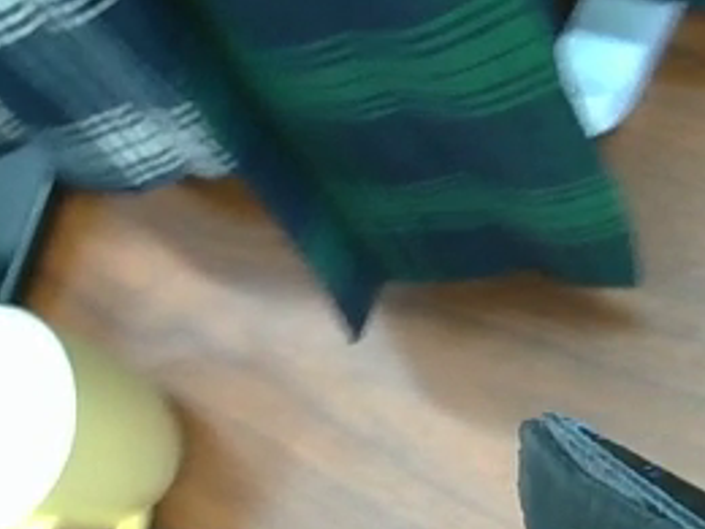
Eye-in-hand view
Going by depth from the camera, is the surface at (x=47, y=467) the nearer one relative to the surface at (x=229, y=202)? (yes/no)
Yes.
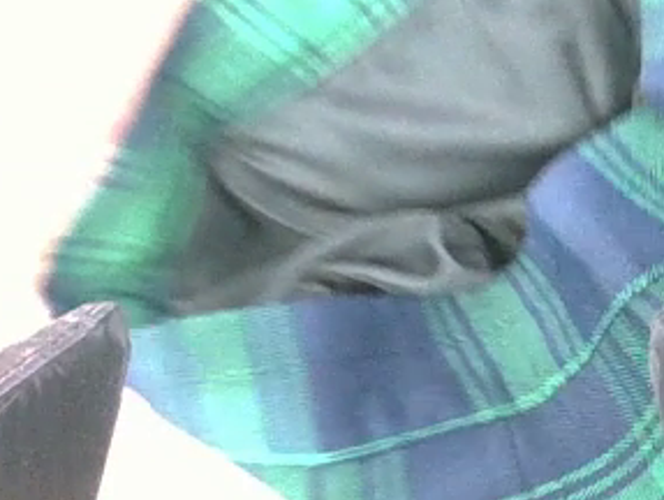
Going by depth from the camera, is the surface at (x=424, y=267) the nearer one relative to the surface at (x=644, y=302)? (yes/no)
No.
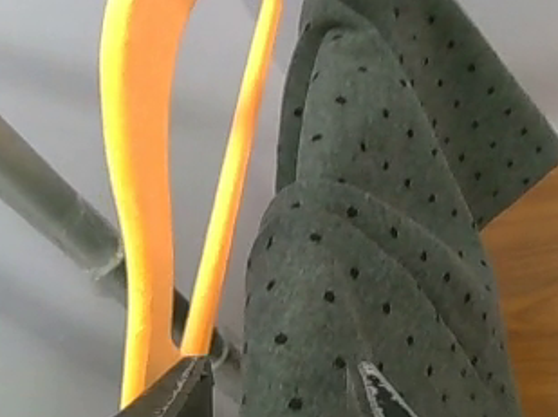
Going by depth from the camera, is the surface at (x=535, y=360) the nearer one relative to the surface at (x=53, y=268)? (yes/no)
No.
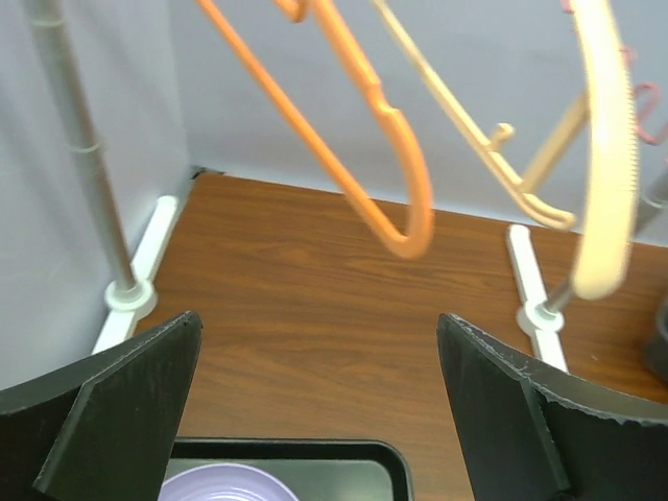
Going by depth from the camera, is the surface at (x=403, y=314) the nearer one relative to the surface at (x=295, y=446)? (yes/no)
No.
